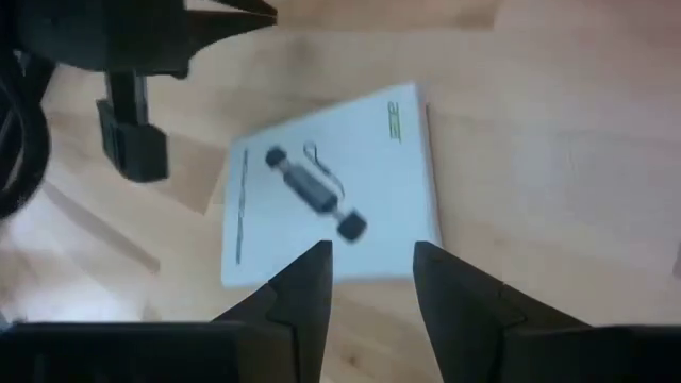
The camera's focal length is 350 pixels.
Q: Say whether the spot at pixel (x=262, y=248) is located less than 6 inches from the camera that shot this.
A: nope
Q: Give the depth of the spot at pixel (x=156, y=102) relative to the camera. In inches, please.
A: 12.1 inches
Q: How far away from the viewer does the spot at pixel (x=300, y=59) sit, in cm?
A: 22.4 centimeters
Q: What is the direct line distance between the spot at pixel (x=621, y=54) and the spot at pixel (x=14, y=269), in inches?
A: 22.1 inches
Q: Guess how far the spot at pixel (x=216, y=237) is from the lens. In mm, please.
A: 228 millimeters
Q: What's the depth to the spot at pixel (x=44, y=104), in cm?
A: 46.1 centimeters
